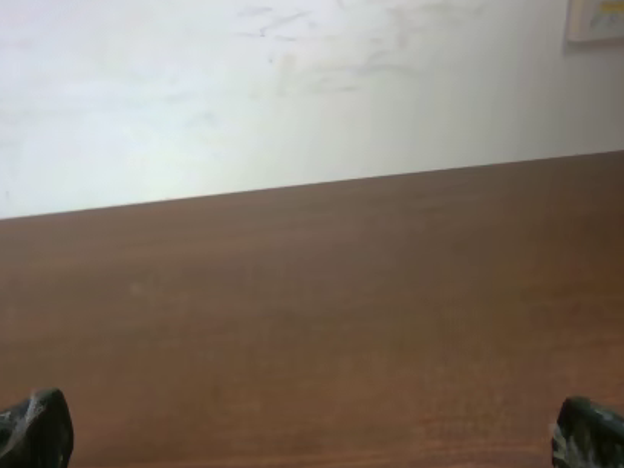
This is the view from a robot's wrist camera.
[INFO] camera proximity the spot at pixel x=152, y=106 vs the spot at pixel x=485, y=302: The spot at pixel x=485, y=302.
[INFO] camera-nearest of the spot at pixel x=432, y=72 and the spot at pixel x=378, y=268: The spot at pixel x=378, y=268.
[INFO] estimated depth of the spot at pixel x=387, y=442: 0.286 m.
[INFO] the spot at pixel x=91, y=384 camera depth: 0.354 m.
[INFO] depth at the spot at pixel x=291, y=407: 0.317 m.
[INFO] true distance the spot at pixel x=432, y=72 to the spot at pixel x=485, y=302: 0.302 m.
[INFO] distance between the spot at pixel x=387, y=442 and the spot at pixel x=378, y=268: 0.187 m.
